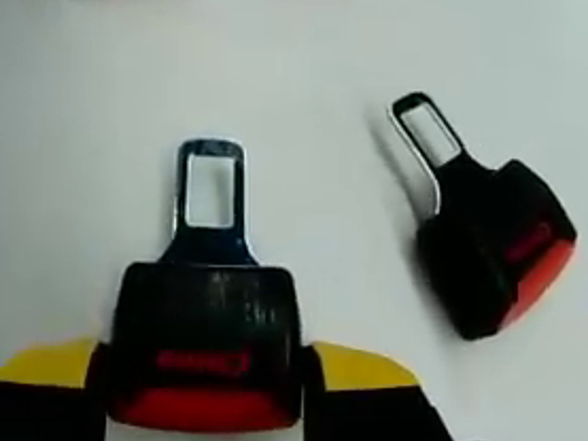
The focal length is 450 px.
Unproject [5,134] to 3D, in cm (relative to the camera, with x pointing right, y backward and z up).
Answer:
(-10.6, -14.0, 2.9)

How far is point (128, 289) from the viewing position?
0.115 m

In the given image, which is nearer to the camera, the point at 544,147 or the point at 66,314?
the point at 66,314

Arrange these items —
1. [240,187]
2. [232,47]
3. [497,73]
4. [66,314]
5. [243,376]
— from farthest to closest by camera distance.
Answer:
[497,73]
[232,47]
[240,187]
[66,314]
[243,376]

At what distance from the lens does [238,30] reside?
0.175 metres

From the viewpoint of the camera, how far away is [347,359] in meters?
0.103

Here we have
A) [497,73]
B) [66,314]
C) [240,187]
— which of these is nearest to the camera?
[66,314]

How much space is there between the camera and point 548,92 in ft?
0.664

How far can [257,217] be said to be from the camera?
0.497 feet

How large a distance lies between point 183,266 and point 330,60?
10.8cm

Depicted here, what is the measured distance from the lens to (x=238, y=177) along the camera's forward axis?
0.150 meters

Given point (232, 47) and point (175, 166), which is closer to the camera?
point (175, 166)

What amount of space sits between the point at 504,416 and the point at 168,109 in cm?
17.4

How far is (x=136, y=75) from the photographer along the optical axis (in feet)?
0.520

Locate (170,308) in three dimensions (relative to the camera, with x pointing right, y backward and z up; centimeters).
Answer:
(-3.1, -11.3, -2.4)

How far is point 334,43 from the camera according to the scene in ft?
0.598

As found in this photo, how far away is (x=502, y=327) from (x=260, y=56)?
0.451ft

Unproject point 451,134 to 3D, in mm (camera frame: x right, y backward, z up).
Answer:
(62, -166, 30)

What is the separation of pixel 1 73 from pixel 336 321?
0.524ft

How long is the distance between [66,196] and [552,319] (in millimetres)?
194

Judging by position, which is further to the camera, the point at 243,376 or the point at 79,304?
the point at 79,304

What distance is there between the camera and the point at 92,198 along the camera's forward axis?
14.1 cm

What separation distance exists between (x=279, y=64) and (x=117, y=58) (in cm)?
6.5
